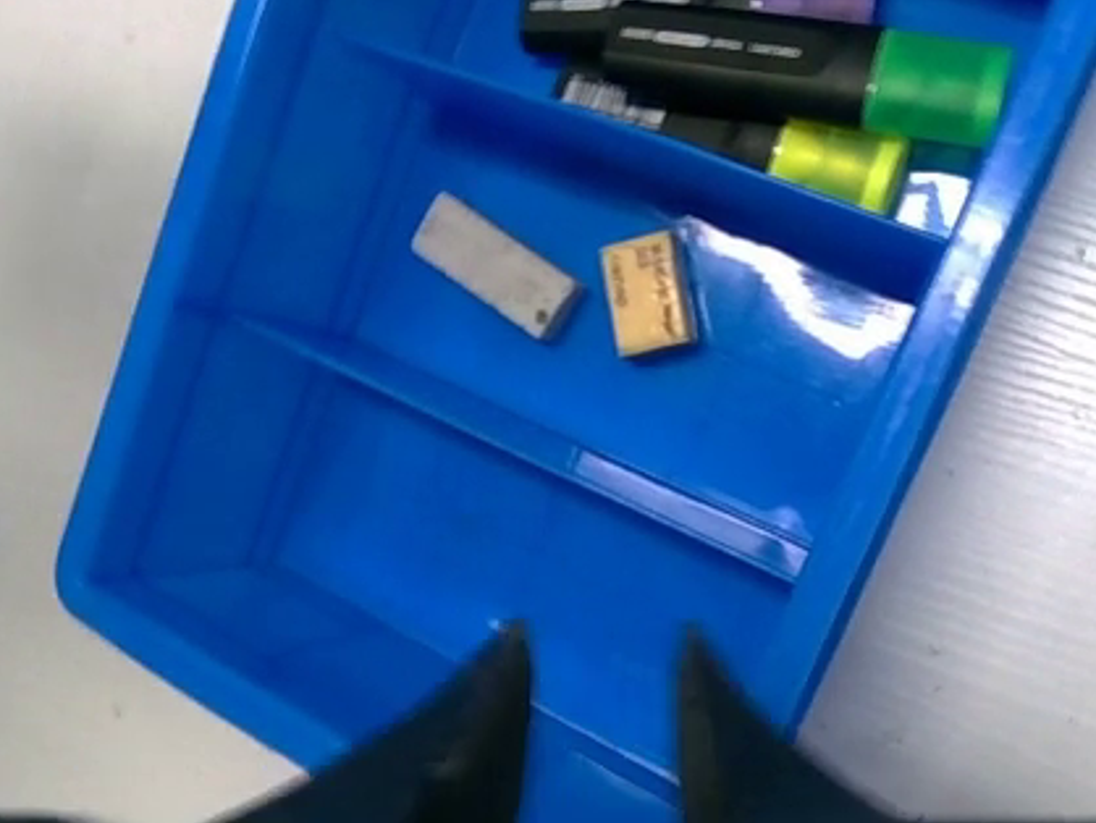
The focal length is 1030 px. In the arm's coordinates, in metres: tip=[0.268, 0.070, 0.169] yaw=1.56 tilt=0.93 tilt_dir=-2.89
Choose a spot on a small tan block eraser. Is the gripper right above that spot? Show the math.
Small tan block eraser: at (654, 318)
Where the gripper would land: (799, 589)
Error right in the picture ≈ -0.039 m
Error up in the picture ≈ 0.077 m
Picture right, in the arm's axes = (cos(yaw), sin(yaw)) = (cos(1.56), sin(1.56)) = (0.011, 1.000)
Picture up, in the arm's axes = (-sin(yaw), cos(yaw)) = (-1.000, 0.011)
Move = error right * picture right + error up * picture up = -0.039 * (0.011, 1.000) + 0.077 * (-1.000, 0.011) = (-0.077, -0.038) m
Goal = tip + move = (0.268, 0.070) + (-0.077, -0.038) = (0.191, 0.032) m
Distance to move = sqrt((-0.077)^2 + (-0.038)^2) = 0.086 m
Lined up (within 0.02 m)? 0.086 >= 0.02, so no
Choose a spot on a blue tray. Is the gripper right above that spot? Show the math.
Blue tray: at (344, 475)
Where the gripper would land: (799, 589)
Error right in the picture ≈ -0.152 m
Error up in the picture ≈ 0.034 m
Picture right, in the arm's axes = (cos(yaw), sin(yaw)) = (cos(1.56), sin(1.56)) = (0.011, 1.000)
Picture up, in the arm's axes = (-sin(yaw), cos(yaw)) = (-1.000, 0.011)
Move = error right * picture right + error up * picture up = -0.152 * (0.011, 1.000) + 0.034 * (-1.000, 0.011) = (-0.036, -0.152) m
Goal = tip + move = (0.268, 0.070) + (-0.036, -0.152) = (0.232, -0.082) m
Distance to move = sqrt((-0.036)^2 + (-0.152)^2) = 0.156 m
Lined up (within 0.02 m)? 0.156 >= 0.02, so no
